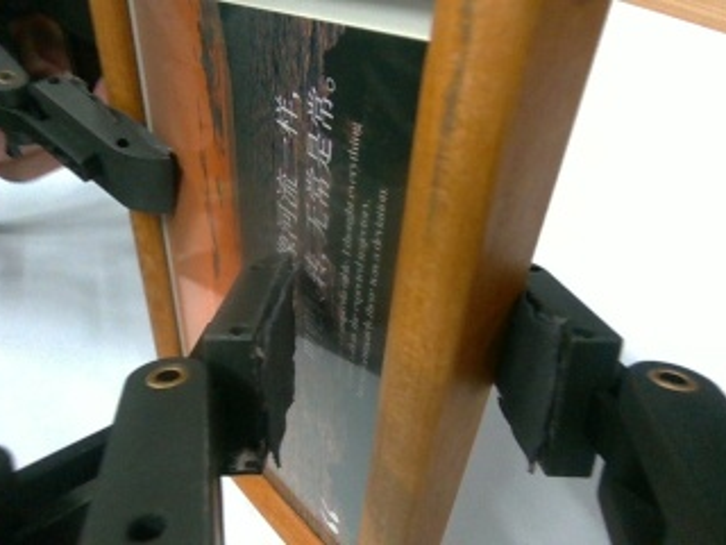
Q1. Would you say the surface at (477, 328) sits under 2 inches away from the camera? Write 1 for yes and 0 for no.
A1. 0

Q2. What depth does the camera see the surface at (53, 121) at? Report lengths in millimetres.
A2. 122 millimetres

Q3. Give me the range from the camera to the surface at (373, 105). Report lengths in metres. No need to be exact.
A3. 0.07 metres

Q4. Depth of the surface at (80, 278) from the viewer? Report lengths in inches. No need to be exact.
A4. 11 inches

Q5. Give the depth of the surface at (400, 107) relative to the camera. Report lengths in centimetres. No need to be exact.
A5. 6 centimetres

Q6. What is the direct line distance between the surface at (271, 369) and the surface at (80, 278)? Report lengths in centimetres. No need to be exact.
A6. 25 centimetres

